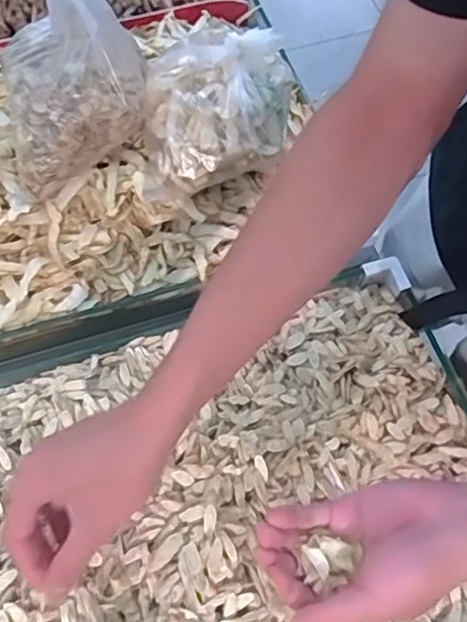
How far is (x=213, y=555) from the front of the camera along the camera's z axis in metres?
0.444

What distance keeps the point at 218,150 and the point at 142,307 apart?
0.630 ft

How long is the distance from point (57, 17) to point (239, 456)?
436 millimetres

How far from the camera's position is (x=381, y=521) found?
1.287 feet

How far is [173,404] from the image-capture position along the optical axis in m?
0.362

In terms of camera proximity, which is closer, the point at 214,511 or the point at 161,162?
the point at 214,511

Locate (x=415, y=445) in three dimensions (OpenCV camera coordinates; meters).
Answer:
(0.165, 0.120, 0.544)

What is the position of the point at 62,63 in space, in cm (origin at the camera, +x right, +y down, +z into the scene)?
(-15.4, -22.3, 50.3)

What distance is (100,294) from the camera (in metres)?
0.612

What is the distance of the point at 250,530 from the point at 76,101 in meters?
0.386

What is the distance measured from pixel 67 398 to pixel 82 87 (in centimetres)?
29.3

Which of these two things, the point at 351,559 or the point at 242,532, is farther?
the point at 242,532

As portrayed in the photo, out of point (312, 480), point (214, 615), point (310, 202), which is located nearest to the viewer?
point (310, 202)

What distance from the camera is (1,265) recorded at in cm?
58.1

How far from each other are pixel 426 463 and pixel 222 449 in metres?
0.189

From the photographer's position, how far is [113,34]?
0.526 m

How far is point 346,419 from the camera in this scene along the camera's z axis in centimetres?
56.5

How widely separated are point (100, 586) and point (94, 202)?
1.093 feet

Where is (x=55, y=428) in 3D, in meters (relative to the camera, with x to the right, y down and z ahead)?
(-0.166, 0.107, 0.552)

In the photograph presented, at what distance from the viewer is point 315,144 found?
0.352 m

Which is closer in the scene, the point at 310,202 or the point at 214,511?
the point at 310,202

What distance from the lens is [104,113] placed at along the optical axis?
51.4 centimetres

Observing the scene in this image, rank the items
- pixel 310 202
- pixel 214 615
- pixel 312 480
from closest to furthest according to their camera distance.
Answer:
1. pixel 310 202
2. pixel 214 615
3. pixel 312 480
